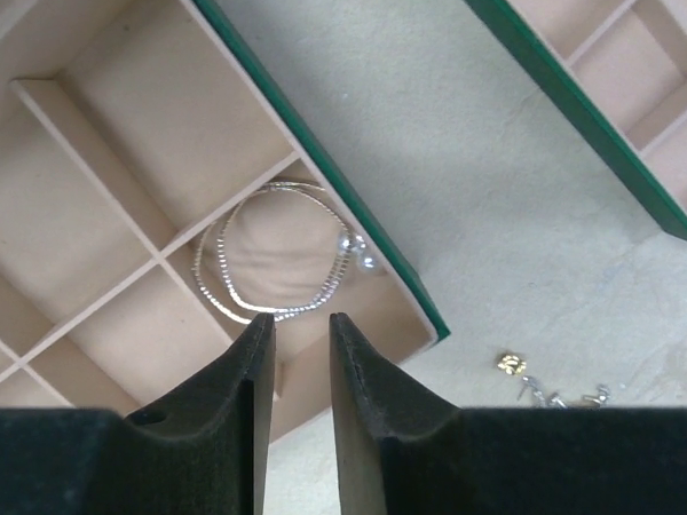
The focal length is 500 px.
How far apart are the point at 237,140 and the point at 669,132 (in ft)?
0.568

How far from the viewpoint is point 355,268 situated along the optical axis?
0.229 metres

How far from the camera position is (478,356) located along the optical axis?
10.02 inches

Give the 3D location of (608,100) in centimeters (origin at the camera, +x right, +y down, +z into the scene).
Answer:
(11.0, -6.6, 21.6)

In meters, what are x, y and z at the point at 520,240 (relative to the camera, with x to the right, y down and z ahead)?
(0.081, -0.007, 0.237)

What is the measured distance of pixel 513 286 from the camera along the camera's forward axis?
9.59 inches

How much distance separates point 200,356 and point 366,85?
147 millimetres

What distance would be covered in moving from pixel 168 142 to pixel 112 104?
2.6 cm

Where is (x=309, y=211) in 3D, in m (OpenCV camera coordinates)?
(-0.015, -0.020, 0.217)

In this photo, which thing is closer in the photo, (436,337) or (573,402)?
(436,337)

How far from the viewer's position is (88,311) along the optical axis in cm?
19.7

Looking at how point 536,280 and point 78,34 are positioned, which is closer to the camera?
point 78,34

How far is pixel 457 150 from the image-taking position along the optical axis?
0.221 m

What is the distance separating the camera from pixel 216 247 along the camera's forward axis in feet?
0.724

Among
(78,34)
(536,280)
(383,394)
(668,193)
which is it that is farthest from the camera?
(536,280)

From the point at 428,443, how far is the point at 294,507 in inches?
10.72

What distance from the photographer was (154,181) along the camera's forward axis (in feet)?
0.684

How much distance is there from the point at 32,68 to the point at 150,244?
0.075 m

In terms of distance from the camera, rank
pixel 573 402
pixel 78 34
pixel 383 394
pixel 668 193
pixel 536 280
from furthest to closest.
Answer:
pixel 573 402
pixel 536 280
pixel 668 193
pixel 78 34
pixel 383 394

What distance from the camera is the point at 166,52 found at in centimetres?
19.4

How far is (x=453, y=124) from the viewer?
0.217m

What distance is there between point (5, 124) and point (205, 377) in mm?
173

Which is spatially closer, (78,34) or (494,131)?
(78,34)
